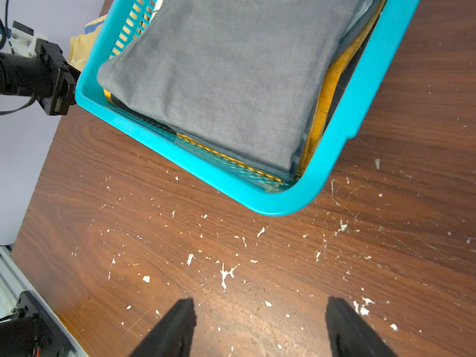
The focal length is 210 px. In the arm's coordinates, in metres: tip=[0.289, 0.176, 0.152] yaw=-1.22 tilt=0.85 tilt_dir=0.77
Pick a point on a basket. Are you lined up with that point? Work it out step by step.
Basket: pixel (274, 198)
Spot straight below the gripper: (303, 283)
Error right in the picture: about 0.005 m (measured parallel to the ground, though from here the point appears left of the landing spot)
Error up in the picture: about 0.056 m
Picture right, in the arm's axes = (cos(yaw), sin(yaw)) = (cos(-1.22), sin(-1.22)) = (0.344, -0.939)
Picture up, in the arm's axes = (-sin(yaw), cos(yaw)) = (0.939, 0.344)
Move = error right * picture right + error up * picture up = 0.005 * (0.344, -0.939) + 0.056 * (0.939, 0.344) = (0.054, 0.015) m
New position = tip + move = (0.289, 0.176) + (0.054, 0.015) = (0.343, 0.191) m
Length of the move = sqrt(0.054^2 + 0.015^2) = 0.056 m
Lined up (within 0.02 m)? 0.056 >= 0.02, so no
